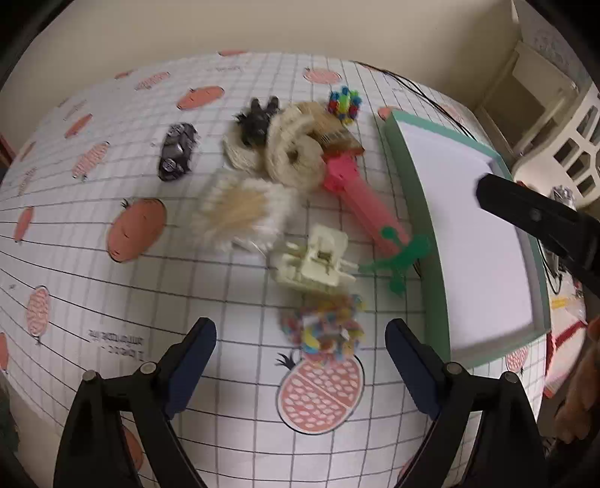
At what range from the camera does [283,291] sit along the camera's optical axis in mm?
169

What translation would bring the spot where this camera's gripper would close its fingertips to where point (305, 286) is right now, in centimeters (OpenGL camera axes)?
(0.5, 1.5, -2.9)

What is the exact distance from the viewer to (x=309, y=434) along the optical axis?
0.437ft

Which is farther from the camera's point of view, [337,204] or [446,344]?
[337,204]

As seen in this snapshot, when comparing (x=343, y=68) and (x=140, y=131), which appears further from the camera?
(x=343, y=68)

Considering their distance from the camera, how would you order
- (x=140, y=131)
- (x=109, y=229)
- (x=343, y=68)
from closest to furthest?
1. (x=109, y=229)
2. (x=140, y=131)
3. (x=343, y=68)

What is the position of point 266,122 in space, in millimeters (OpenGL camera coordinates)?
(-26, 111, -163)

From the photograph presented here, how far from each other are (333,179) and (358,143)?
0.215ft

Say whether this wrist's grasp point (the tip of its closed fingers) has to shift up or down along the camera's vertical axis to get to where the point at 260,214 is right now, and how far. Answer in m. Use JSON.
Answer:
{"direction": "up", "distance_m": 0.066}

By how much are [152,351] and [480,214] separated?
373 mm

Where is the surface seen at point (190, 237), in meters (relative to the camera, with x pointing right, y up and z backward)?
(-0.090, 0.017, -0.176)

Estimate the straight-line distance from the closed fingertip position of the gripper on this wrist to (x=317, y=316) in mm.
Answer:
16

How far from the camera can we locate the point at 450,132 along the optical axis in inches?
9.47

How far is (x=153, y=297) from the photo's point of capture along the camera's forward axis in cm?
15.5

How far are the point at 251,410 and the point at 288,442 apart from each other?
3.8 cm

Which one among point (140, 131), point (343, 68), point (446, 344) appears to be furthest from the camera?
point (343, 68)

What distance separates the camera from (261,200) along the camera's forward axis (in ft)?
0.525

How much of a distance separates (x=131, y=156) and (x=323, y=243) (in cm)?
25.1

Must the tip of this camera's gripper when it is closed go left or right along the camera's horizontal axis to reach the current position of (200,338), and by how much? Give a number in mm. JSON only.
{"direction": "left", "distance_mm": 43}

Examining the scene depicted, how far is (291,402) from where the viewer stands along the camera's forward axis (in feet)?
0.463

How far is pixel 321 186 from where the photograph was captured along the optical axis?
0.201 metres

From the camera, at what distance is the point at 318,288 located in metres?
0.156

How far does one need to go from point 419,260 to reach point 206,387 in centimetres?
20.3

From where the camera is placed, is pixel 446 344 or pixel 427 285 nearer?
pixel 446 344

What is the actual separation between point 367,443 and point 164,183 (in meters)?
0.294

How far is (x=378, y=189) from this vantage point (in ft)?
0.699

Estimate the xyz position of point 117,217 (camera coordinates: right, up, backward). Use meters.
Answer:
(-0.180, 0.041, -0.174)
